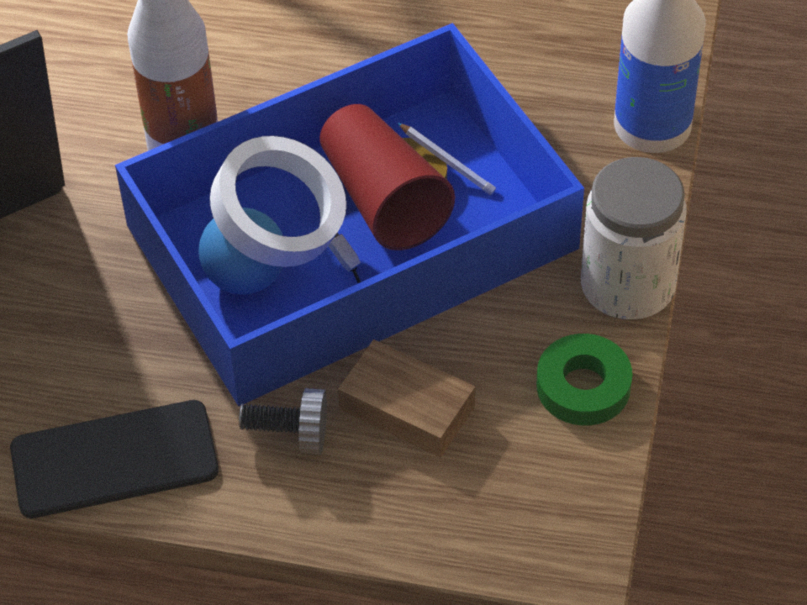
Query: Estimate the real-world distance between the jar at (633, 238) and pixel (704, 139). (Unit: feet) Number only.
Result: 4.0
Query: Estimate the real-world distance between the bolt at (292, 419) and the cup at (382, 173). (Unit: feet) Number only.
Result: 0.7
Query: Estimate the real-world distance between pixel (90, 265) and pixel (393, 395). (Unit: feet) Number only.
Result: 0.9
